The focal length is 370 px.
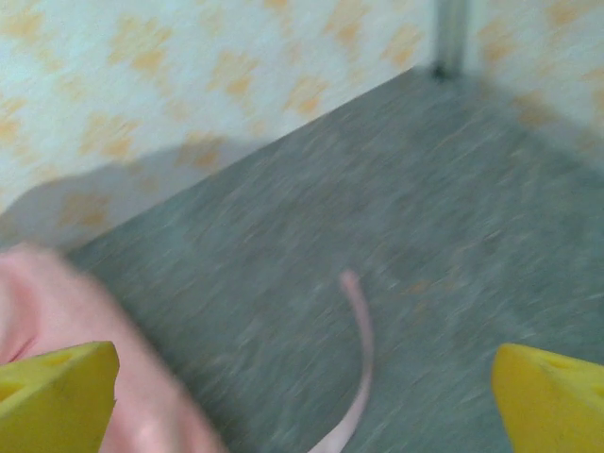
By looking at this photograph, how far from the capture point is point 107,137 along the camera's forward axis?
14.57 inches

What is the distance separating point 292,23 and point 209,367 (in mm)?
346

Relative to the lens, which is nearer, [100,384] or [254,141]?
[100,384]

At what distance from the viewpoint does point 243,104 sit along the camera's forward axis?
0.417 metres

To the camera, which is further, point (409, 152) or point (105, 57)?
point (409, 152)

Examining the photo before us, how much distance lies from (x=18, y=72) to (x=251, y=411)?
0.333m

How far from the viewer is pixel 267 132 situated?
1.492 ft

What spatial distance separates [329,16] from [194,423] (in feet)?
1.315

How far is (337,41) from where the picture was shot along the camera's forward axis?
0.423 m

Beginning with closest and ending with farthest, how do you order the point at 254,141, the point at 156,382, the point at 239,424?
the point at 156,382
the point at 239,424
the point at 254,141

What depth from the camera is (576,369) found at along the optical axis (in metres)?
0.076

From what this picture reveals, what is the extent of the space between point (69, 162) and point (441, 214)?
368 millimetres

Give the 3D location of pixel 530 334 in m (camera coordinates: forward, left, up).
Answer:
(0.261, -0.161, -0.079)

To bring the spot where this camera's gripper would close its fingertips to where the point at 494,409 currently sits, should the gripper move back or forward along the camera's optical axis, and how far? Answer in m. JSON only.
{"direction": "forward", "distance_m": 0.145}

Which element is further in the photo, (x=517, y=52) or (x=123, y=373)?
(x=517, y=52)

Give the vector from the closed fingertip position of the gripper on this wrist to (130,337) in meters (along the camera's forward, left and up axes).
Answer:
(0.163, 0.123, -0.045)

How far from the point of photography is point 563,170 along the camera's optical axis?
34.1 cm

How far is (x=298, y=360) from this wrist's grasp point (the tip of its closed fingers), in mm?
206

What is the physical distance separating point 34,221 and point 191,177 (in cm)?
16.8

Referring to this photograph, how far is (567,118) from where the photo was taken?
401 mm

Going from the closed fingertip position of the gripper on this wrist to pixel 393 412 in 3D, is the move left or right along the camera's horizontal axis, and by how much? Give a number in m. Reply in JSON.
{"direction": "right", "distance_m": 0.059}

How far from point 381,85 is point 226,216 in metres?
0.271

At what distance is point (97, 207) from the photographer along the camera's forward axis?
0.410 m

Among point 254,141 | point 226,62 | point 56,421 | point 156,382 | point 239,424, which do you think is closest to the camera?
point 56,421

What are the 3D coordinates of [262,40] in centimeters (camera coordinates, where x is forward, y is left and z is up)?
(38.2, 4.5, 19.1)

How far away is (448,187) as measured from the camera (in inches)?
14.11

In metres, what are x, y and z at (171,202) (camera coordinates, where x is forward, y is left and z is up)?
(0.438, 0.160, 0.025)
